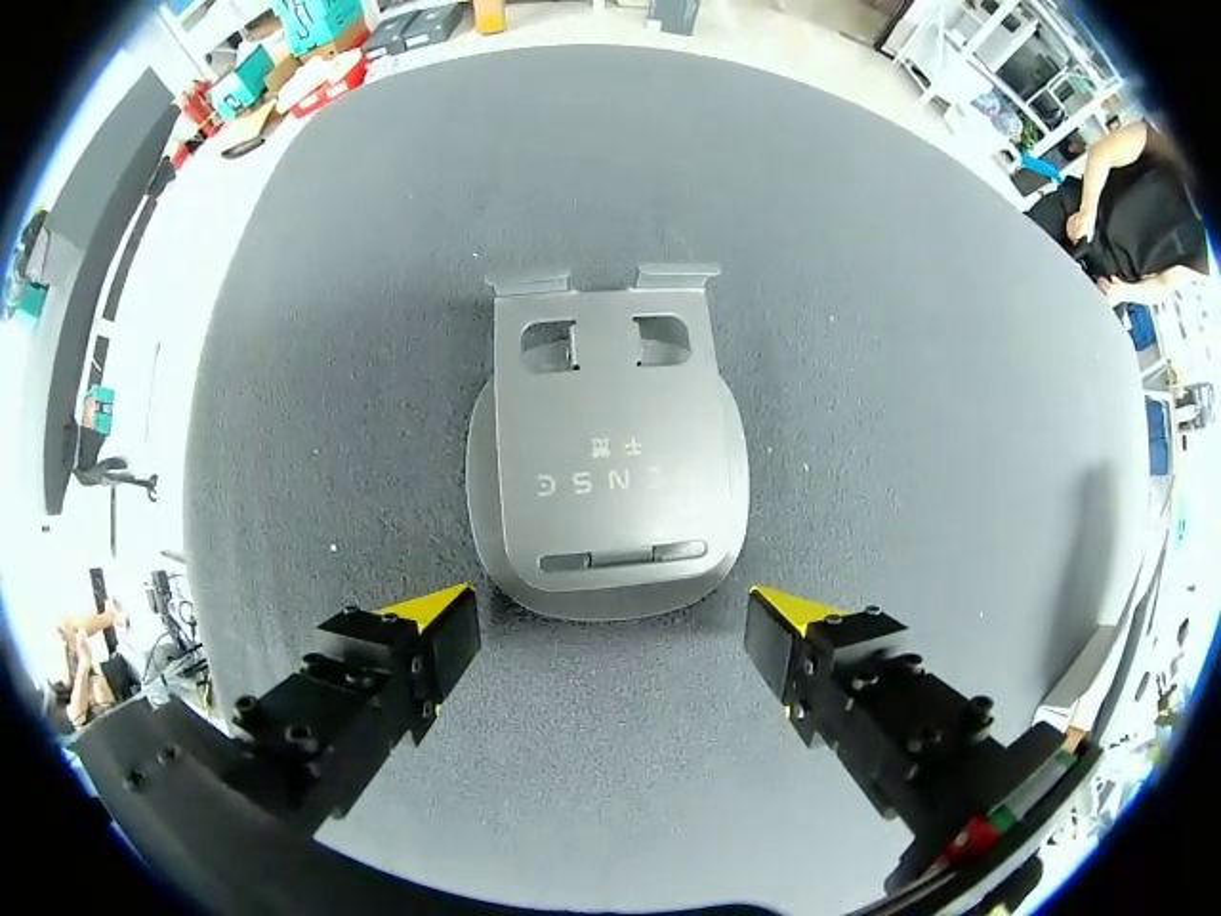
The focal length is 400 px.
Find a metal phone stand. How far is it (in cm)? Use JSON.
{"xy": [607, 479], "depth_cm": 9.6}
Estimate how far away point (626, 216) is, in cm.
12.3
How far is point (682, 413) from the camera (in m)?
0.10
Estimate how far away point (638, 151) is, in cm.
12.6
